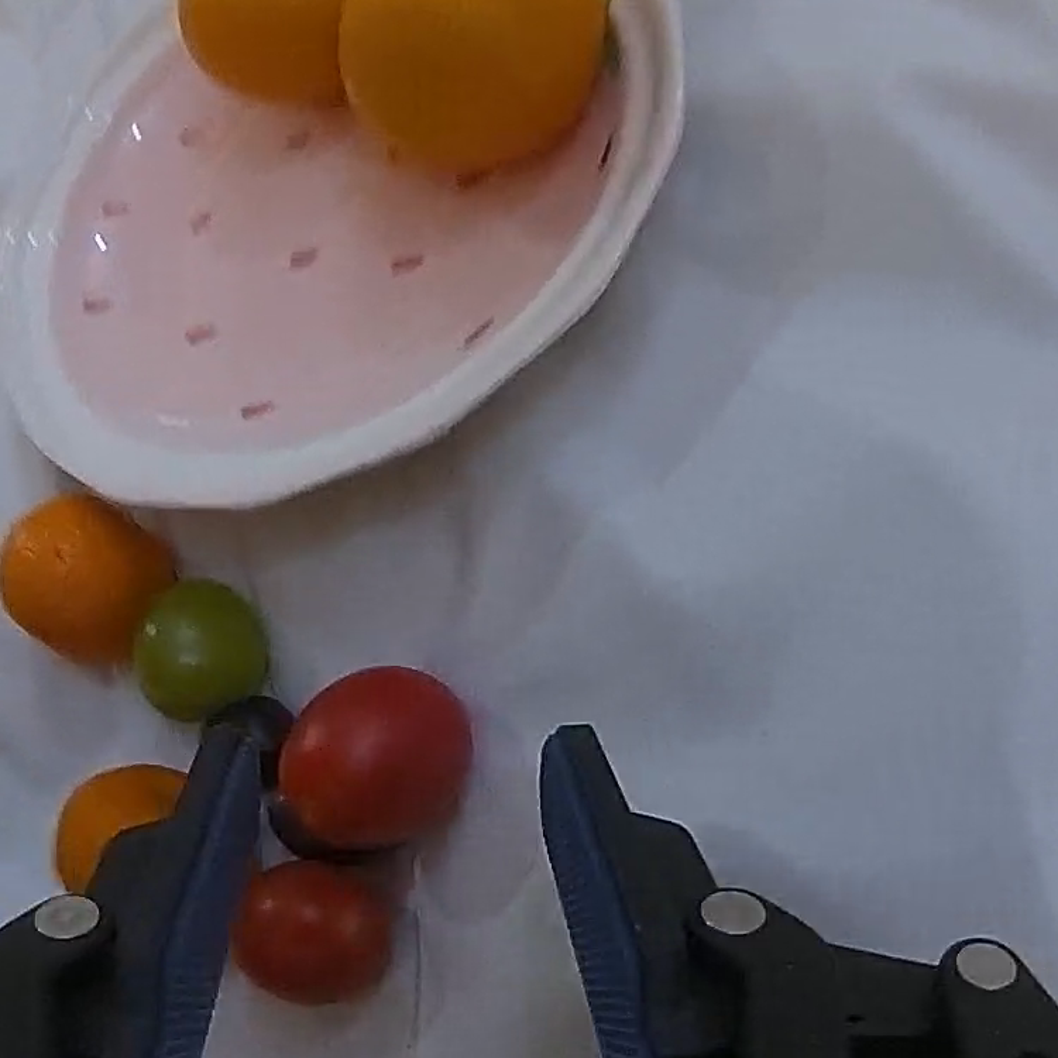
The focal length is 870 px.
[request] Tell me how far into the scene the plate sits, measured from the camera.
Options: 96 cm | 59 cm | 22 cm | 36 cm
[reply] 22 cm
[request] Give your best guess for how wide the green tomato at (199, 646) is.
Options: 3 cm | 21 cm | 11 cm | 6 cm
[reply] 3 cm
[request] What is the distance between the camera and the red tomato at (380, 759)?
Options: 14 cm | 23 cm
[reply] 14 cm
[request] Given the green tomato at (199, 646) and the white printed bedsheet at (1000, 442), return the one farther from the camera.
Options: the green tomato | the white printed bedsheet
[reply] the green tomato
